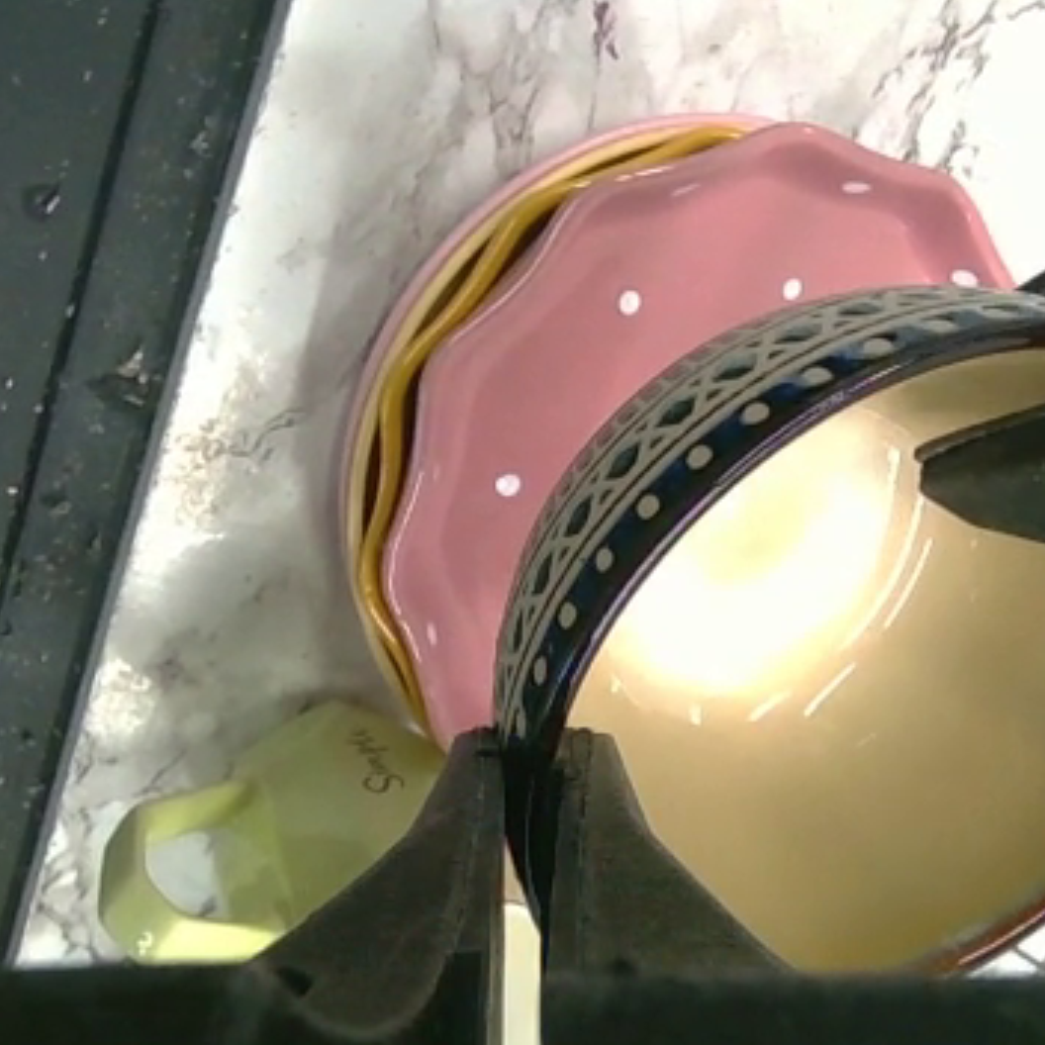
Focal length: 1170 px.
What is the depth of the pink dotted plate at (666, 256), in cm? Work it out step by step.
Real size ≈ 15.9 cm
Edge pixels: (387, 581), (889, 159)
Size in pixels = √((889 - 387)² + (581 - 159)²) = 656 px
Depth = focal length × real size / size in pixels = 1170 × 15.9 / 656 = 28.4 cm
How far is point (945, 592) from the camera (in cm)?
18.8
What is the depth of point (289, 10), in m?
0.27
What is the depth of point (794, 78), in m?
0.33
